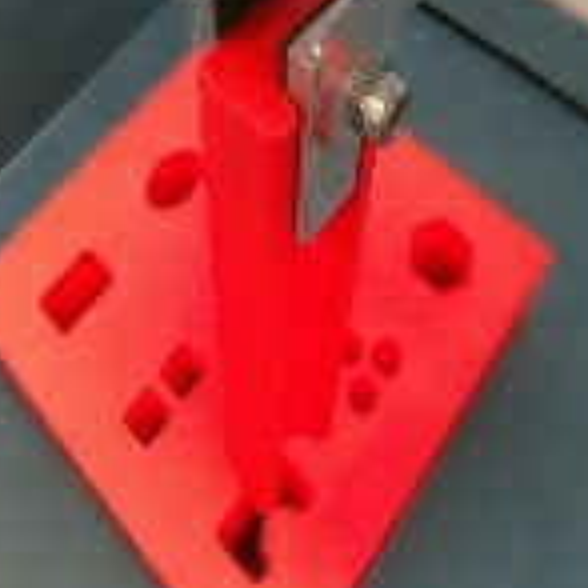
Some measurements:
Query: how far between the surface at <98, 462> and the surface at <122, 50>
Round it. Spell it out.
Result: twenty-seven centimetres
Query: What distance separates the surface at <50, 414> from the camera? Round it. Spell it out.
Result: thirty centimetres
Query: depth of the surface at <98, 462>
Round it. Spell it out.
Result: twenty-nine centimetres
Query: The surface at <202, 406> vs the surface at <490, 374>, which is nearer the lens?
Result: the surface at <202, 406>
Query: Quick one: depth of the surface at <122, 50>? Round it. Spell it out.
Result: forty-seven centimetres
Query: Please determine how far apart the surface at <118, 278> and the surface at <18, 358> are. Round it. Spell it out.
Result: six centimetres
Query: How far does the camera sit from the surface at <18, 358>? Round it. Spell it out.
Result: thirty-one centimetres
